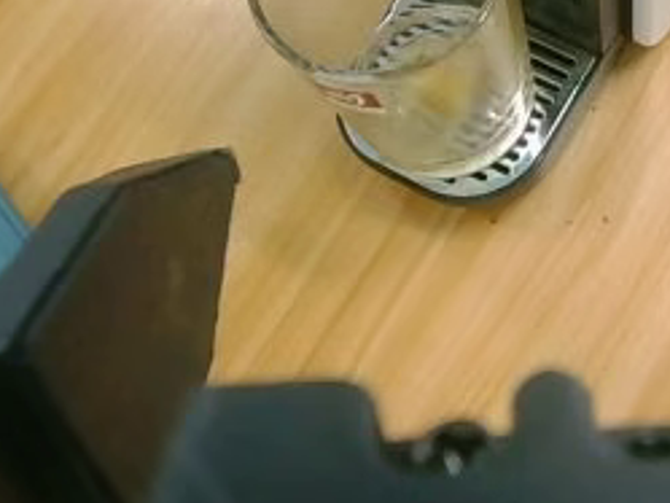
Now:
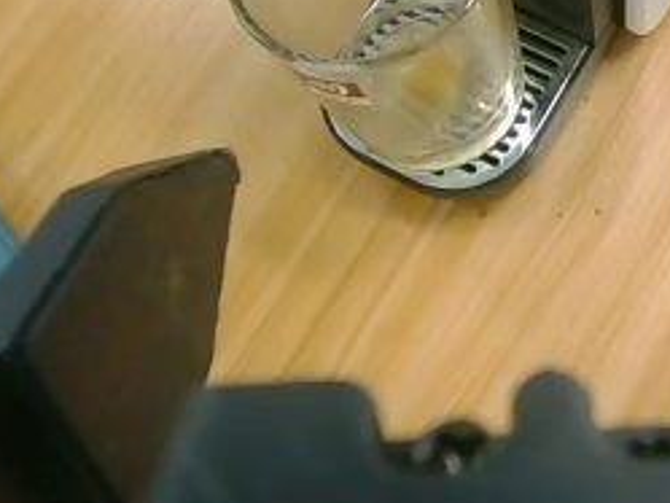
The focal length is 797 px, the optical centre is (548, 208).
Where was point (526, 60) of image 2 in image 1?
[535, 71]
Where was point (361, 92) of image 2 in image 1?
[378, 102]
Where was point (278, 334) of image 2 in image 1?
[294, 338]
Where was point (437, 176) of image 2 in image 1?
[448, 184]
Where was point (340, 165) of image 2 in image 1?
[355, 173]
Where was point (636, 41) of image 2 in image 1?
[643, 53]
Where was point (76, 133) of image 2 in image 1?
[97, 141]
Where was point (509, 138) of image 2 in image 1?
[519, 147]
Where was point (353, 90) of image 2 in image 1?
[370, 100]
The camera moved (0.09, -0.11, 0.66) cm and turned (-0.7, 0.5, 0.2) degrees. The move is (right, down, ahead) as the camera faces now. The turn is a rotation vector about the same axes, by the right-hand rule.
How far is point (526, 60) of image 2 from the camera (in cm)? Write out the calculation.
Match in image 1: (535, 71)
Lens distortion: small
With the camera's turn undone = (535, 71) rotated by (0.7, -0.5, -0.2) degrees = (528, 61)
Parallax in x = 528 - 526 = 2 px, too small to triangulate
Depth by eye ≈ 28.3 cm
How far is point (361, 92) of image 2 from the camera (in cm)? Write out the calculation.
Match in image 1: (378, 102)
Lens distortion: small
With the camera's turn undone = (378, 102) rotated by (0.7, -0.5, -0.2) degrees = (370, 92)
Parallax in x = 370 - 361 = 9 px, too small to triangulate
Depth by eye ≈ 21.2 cm
